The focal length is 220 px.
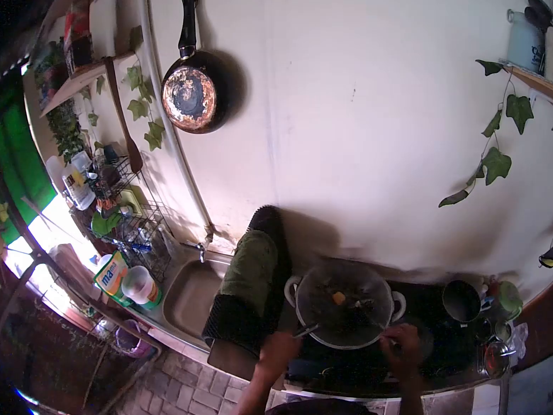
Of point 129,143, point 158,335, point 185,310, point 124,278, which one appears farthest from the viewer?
point 158,335

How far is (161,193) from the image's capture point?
0.801 metres

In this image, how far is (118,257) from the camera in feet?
2.430

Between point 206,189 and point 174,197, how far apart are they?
18.6 cm

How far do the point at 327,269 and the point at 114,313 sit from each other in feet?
4.812

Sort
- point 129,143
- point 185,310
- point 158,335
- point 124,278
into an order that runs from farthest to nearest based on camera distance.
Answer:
1. point 158,335
2. point 185,310
3. point 124,278
4. point 129,143

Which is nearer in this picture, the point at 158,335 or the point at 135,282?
the point at 135,282

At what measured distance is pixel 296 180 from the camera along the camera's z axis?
0.569m

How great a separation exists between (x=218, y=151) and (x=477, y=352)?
1.150m

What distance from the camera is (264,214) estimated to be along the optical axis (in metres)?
0.661

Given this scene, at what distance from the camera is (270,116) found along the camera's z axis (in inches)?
18.25

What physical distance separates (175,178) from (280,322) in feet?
1.880

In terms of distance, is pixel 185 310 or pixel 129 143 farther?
pixel 185 310

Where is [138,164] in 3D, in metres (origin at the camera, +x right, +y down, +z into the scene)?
(-0.417, -0.128, 0.552)

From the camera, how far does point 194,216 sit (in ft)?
2.679

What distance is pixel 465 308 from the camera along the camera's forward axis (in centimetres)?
48.0

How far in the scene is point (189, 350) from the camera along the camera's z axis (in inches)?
40.73

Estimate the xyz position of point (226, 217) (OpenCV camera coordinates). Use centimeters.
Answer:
(-17.9, 3.4, 76.8)

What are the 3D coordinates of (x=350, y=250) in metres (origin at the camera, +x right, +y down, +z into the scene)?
(0.239, 0.141, 0.669)

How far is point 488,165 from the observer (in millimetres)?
261

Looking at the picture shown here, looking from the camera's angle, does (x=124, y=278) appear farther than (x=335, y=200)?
Yes

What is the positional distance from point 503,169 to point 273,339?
0.627 meters

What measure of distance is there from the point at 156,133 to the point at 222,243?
533 millimetres
